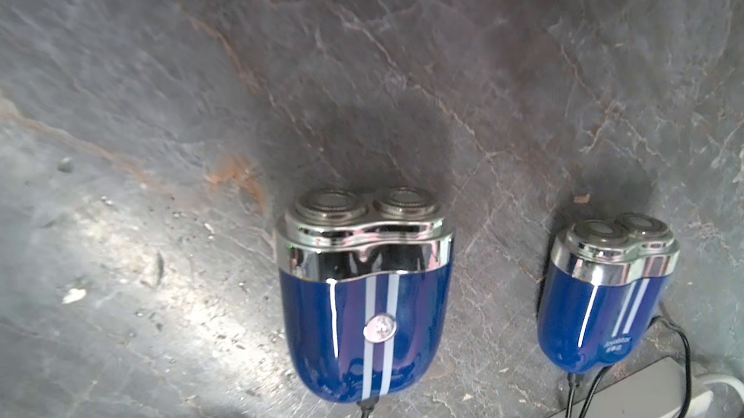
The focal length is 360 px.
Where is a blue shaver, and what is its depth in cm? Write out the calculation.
Pixel: (365, 304)
Edges: (282, 302), (446, 299)
Size in the image = sqrt((446 - 282)^2 + (302 - 299)^2) = 164 px
Real size ≈ 5.1 cm
Distance from the camera = focal length * real size / size in the image = 360 * 5.1 / 164 = 11.2 cm
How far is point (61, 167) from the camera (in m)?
0.09
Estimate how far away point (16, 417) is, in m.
0.12
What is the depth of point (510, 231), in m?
0.15
